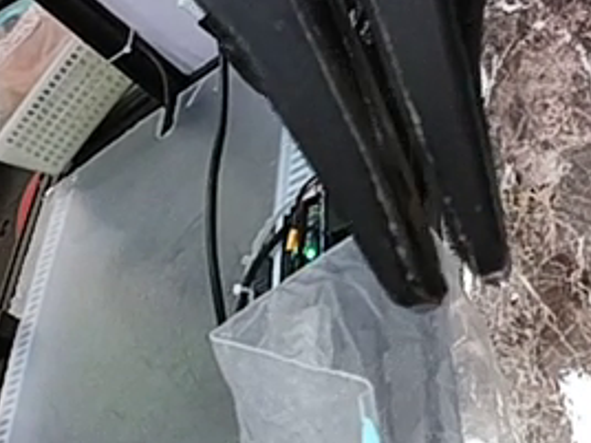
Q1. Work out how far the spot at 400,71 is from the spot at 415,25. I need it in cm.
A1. Approximately 0.5 cm.

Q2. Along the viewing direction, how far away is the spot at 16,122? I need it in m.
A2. Its depth is about 0.814 m.

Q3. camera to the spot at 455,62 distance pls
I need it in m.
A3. 0.080 m or so.

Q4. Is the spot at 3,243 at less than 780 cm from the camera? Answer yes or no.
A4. Yes

